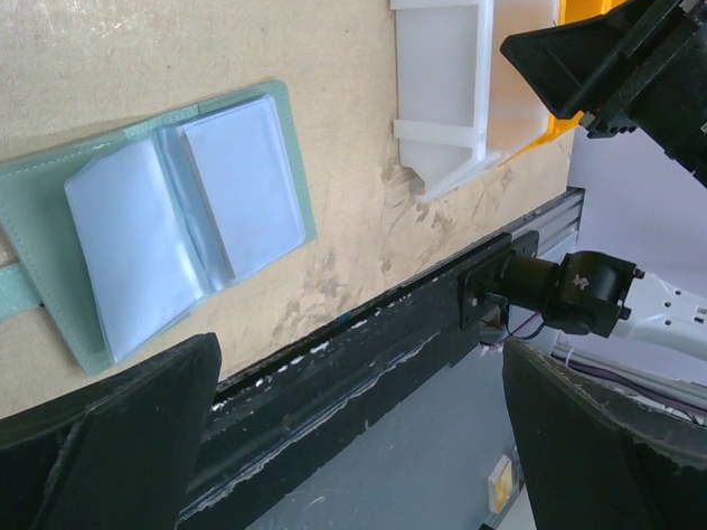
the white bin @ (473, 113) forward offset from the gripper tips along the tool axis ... 21.3 centimetres
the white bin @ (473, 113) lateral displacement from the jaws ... 6.9 centimetres to the right
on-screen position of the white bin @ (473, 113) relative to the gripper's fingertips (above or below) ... above
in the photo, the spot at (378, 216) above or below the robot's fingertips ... above
